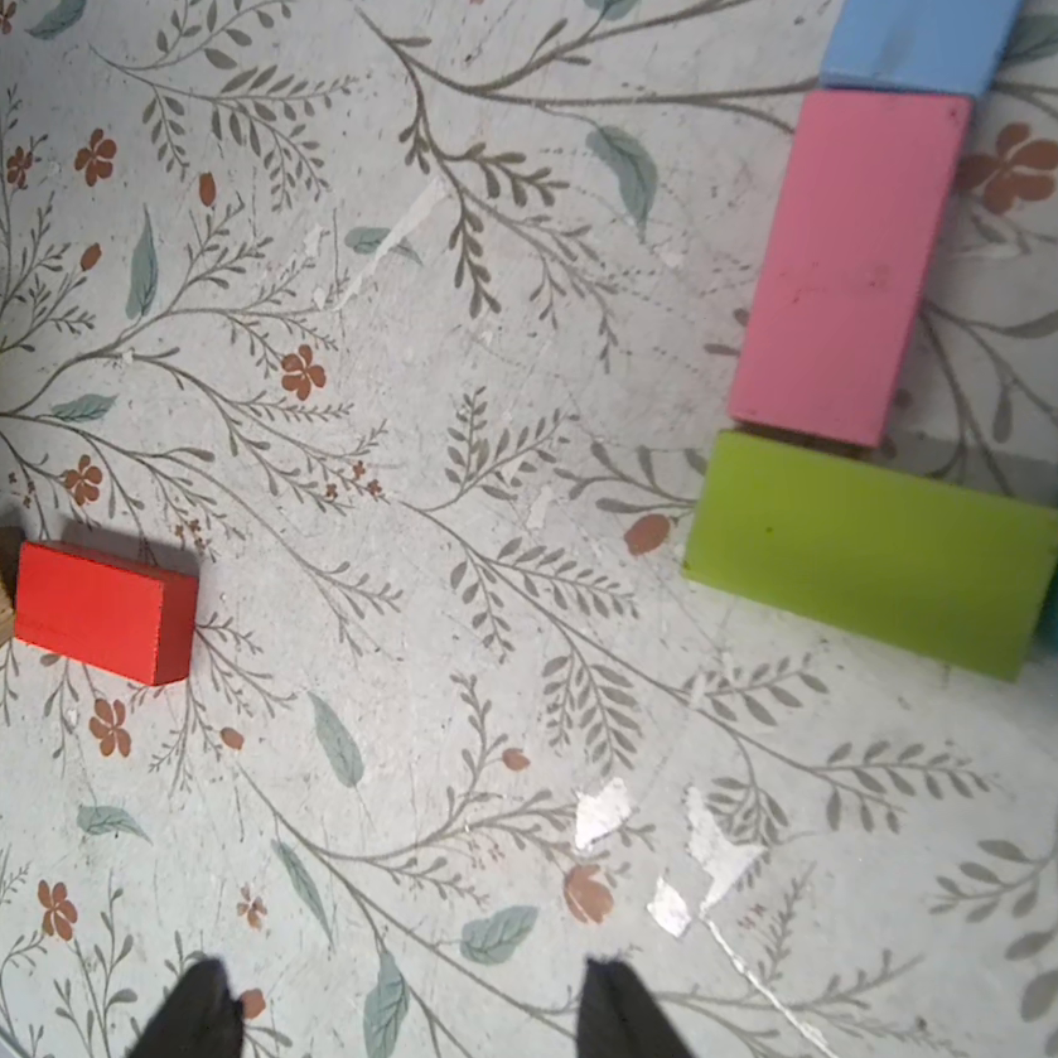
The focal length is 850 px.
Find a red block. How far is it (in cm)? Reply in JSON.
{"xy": [102, 610], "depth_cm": 24.9}
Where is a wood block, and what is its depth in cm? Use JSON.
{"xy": [901, 558], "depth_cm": 15.9}
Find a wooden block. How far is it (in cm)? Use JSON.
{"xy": [875, 143], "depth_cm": 16.0}
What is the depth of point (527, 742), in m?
0.21
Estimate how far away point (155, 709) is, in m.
0.26
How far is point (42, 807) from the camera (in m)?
0.28
